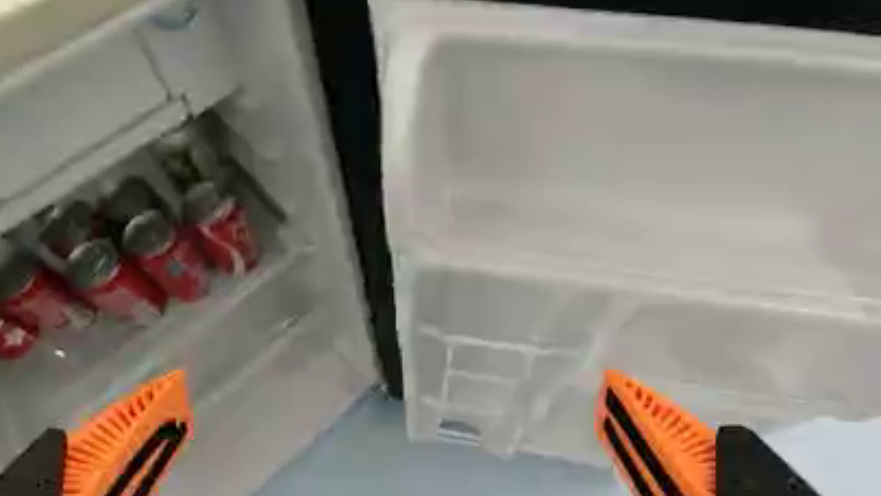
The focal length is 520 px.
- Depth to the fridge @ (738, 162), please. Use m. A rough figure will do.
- I'd say 0.29 meters.
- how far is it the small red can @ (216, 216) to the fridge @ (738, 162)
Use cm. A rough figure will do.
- It comes to 42 centimeters.
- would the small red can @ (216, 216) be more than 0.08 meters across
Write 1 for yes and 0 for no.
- 0
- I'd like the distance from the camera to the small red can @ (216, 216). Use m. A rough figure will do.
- About 0.50 meters.
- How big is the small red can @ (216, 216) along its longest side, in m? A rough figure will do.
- around 0.11 meters
